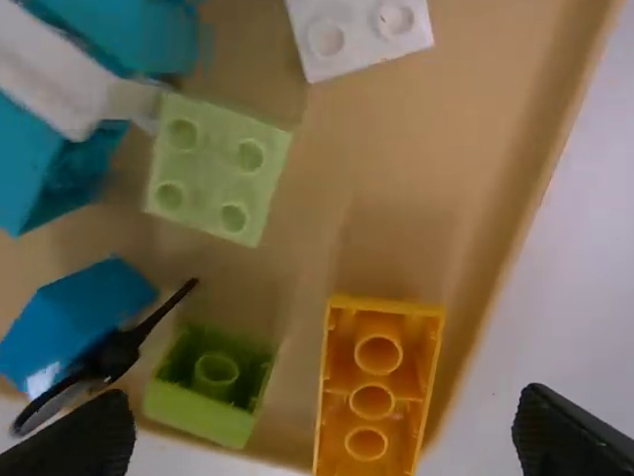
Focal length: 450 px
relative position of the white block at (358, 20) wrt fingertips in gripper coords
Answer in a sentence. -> From the current fingertip position, the white block at (358, 20) is reached by moving 0.8 cm right, 7.5 cm up and 4.7 cm forward.
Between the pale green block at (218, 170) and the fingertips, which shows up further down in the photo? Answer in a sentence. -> In the photo, the fingertips appear further down.
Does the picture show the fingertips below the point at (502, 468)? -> No.
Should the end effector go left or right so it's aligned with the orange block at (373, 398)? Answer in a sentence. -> Measured against the claw, the orange block at (373, 398) lies right.
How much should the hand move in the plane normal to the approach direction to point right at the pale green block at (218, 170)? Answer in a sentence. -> Aligning the claw with the pale green block at (218, 170) in the tool frame takes 2.6 cm left and 4.2 cm up.
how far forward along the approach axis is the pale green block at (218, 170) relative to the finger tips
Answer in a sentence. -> The approach-axis offset between the TCP and the pale green block at (218, 170) is 3.6 cm.
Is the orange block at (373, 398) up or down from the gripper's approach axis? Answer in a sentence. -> For pointing at the orange block at (373, 398), the required vertical shift in the gripper frame is down.
